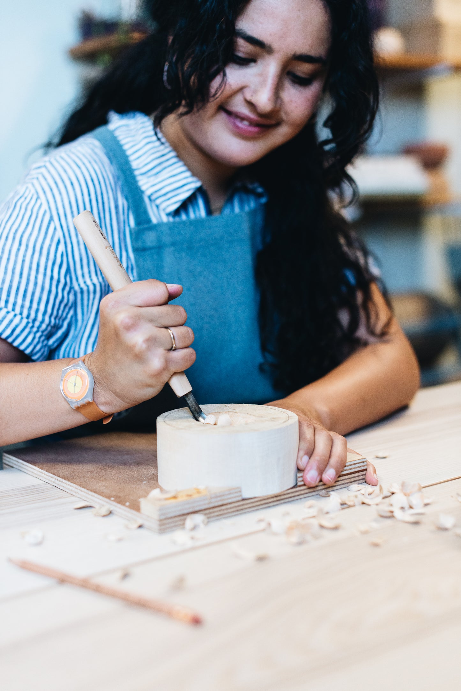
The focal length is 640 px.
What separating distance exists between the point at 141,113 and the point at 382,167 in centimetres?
177

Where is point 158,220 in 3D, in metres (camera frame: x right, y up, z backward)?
(-0.12, 0.20, -1.03)

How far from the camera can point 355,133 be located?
113 centimetres

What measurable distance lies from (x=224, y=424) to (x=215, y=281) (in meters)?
0.40

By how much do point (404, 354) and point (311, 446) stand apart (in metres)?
0.50

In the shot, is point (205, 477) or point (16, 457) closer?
point (205, 477)

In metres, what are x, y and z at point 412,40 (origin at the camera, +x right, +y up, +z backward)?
(0.77, 1.30, -2.73)

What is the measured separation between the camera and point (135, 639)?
0.43 metres

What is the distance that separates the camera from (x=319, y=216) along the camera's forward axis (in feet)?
4.05

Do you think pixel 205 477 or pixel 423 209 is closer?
pixel 205 477

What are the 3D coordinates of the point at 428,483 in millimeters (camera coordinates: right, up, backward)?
(225, -156, -730)

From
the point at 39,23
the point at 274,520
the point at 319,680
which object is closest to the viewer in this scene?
the point at 319,680

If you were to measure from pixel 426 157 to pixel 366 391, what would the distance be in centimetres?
219

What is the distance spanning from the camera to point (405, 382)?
43.3 inches

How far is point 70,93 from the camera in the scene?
103 inches

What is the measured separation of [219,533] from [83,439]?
15.0 inches

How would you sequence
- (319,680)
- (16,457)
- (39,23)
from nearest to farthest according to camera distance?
(319,680) < (16,457) < (39,23)

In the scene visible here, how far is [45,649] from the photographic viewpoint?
1.39 ft

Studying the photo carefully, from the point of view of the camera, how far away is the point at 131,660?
0.41 meters

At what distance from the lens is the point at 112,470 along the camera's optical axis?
2.48 feet

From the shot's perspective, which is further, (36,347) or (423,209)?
(423,209)

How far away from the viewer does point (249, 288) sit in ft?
3.55

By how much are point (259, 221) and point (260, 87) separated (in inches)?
11.4
